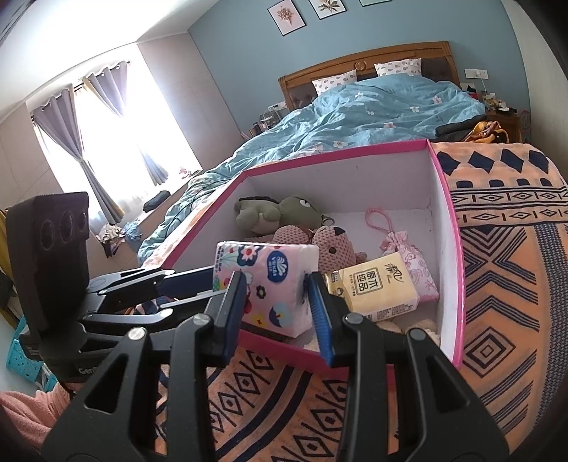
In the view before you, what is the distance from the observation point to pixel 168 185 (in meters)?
2.34

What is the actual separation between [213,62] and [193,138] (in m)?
1.11

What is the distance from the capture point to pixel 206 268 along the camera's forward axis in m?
0.16

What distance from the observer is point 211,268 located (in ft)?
0.52

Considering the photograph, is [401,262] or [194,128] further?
[194,128]

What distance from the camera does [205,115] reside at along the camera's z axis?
2405 millimetres

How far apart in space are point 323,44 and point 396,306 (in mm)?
2263

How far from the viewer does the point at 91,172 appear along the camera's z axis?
161.9cm

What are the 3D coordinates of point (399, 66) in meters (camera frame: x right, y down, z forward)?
(0.965, -1.218, 1.161)

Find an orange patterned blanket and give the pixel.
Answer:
(497,267)

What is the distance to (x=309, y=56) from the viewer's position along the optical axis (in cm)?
168.0

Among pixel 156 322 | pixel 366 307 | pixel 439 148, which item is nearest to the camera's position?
pixel 156 322

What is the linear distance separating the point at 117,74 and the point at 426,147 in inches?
118.98

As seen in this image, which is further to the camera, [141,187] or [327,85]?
[141,187]

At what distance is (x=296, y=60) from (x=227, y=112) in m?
1.24

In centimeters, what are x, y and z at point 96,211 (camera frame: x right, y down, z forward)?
(-192.1, -12.8, 176.6)

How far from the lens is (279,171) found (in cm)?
32.7

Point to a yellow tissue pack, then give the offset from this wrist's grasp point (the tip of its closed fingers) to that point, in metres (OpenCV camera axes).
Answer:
[376, 288], offset (0.079, 0.015, 0.026)

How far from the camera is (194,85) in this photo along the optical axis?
2216mm

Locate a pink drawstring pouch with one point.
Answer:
(408, 259)
